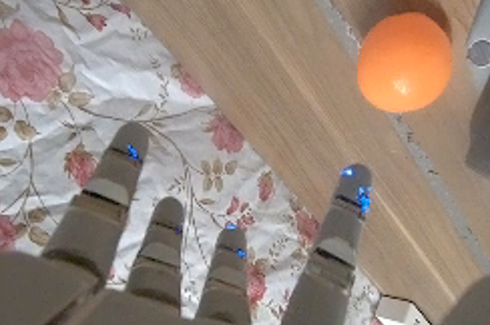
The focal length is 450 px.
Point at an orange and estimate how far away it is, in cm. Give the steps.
Pixel: (406, 53)
Endpoints: (358, 62), (450, 62)
Span in the image = 450 - 358 = 92 px
Real span ≈ 6.9 cm
Distance = focal length × real span / span in the image = 450 × 6.9 / 92 = 33.8 cm
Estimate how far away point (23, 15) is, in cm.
47.9
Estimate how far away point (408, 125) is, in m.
0.48
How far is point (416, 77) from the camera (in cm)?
34.3
